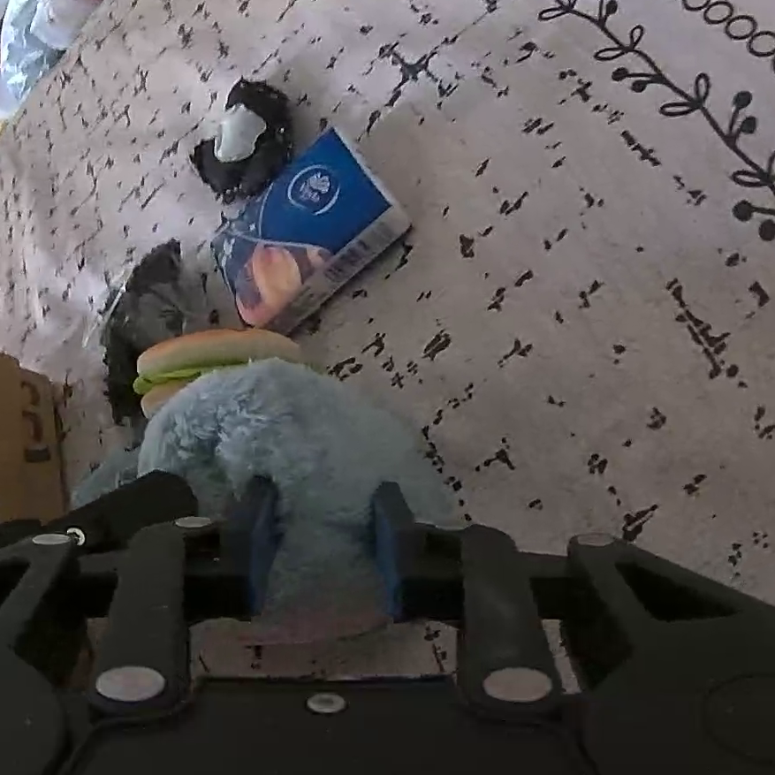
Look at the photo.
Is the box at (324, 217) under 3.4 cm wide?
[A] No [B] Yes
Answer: [A]
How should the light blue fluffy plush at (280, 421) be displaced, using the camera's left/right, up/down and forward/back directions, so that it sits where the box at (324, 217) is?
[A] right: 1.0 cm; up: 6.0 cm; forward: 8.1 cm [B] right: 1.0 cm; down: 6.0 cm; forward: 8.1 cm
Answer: [A]
